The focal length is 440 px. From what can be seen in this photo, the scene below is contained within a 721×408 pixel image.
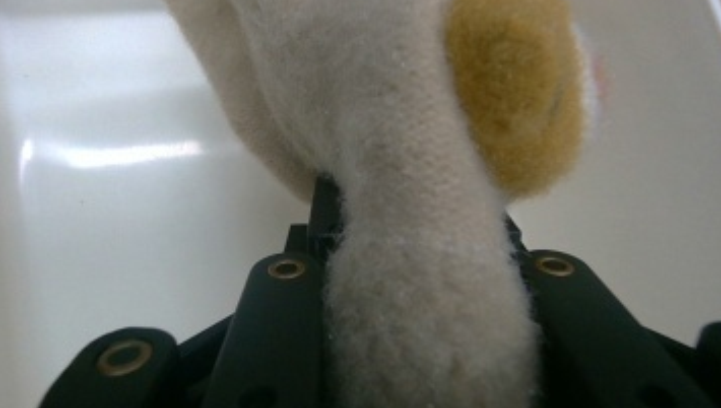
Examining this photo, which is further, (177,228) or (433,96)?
(177,228)

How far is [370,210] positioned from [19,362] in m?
0.129

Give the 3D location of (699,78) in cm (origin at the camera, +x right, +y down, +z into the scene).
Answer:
(19.6, -7.3, 25.2)

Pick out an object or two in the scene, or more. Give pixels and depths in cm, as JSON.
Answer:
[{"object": "cream plush toy", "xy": [390, 120], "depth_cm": 7.5}]

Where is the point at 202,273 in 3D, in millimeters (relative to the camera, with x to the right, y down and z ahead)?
(-55, 24, 153)

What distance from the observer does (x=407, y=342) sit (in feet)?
0.208

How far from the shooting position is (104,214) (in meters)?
0.150

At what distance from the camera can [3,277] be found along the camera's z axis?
13.7 centimetres

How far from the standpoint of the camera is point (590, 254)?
20.0 cm

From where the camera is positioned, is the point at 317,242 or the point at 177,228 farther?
the point at 177,228

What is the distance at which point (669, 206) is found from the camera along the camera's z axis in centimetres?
22.1

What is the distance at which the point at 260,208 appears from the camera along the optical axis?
6.46 inches

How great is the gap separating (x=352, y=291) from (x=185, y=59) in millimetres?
139

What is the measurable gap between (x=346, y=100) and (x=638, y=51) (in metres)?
0.234

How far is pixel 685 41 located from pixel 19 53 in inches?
12.95

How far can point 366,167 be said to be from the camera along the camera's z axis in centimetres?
7.7

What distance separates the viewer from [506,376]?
6.1 cm
